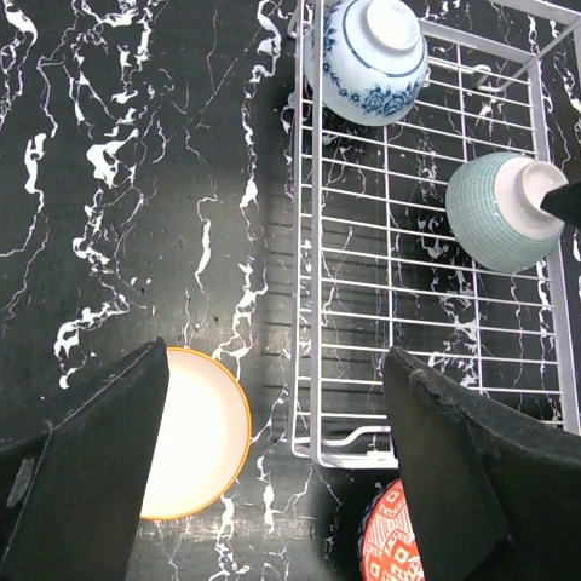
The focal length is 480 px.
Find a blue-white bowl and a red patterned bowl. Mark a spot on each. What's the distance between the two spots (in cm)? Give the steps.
Blue-white bowl: at (499, 223), depth ≈ 39.0 cm
Red patterned bowl: at (389, 553), depth ≈ 38.0 cm
Gap in the image plane ≈ 28.4 cm
Depth gap = 39.0 - 38.0 = 1.0 cm
Straight-line distance = sqrt(gap in the image plane^2 + depth gap^2) = sqrt(28.4^2 + 1.0^2) = 28.4 cm
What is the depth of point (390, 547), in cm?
38.3
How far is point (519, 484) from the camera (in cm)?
6.4
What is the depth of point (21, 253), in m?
0.36
